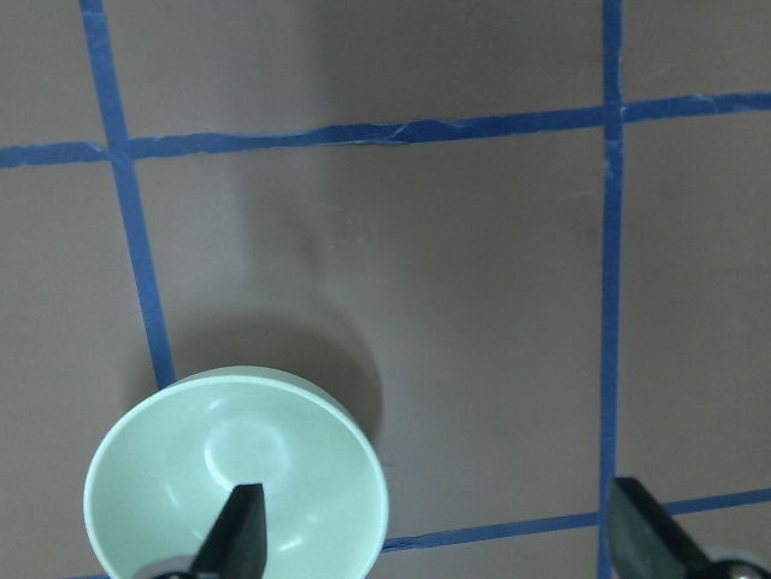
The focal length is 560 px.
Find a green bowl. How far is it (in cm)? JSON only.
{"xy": [288, 472], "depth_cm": 30.5}
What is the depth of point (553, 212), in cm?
29.2
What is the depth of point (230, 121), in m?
0.265
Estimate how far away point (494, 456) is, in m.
0.326
